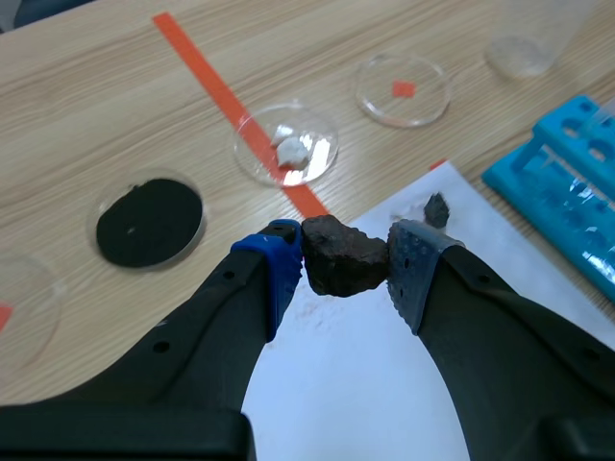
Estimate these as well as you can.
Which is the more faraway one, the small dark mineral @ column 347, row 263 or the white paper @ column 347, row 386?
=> The white paper
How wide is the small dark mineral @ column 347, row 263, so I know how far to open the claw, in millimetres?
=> 30 mm
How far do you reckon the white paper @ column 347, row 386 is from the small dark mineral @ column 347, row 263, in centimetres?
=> 14.7 cm
